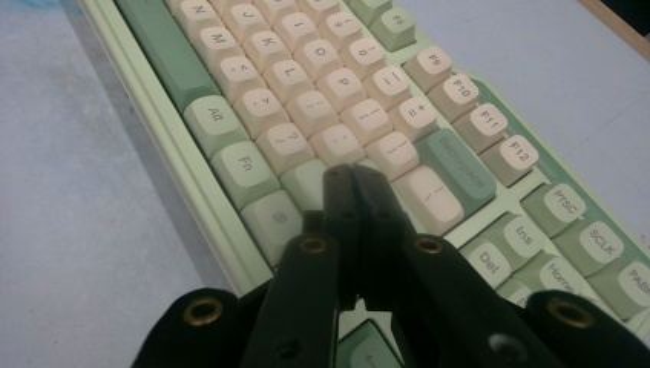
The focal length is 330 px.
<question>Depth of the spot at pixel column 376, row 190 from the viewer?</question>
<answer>Maybe 89 millimeters.</answer>
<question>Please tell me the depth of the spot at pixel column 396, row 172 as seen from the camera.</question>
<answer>About 132 millimeters from the camera.</answer>
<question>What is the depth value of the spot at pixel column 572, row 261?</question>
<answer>The spot at pixel column 572, row 261 sits about 132 millimeters away.</answer>
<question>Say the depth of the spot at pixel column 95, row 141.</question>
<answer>Close to 138 millimeters.</answer>
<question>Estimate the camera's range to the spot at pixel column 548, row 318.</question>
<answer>Maybe 57 millimeters.</answer>
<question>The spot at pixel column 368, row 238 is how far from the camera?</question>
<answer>It's 80 millimeters away.</answer>
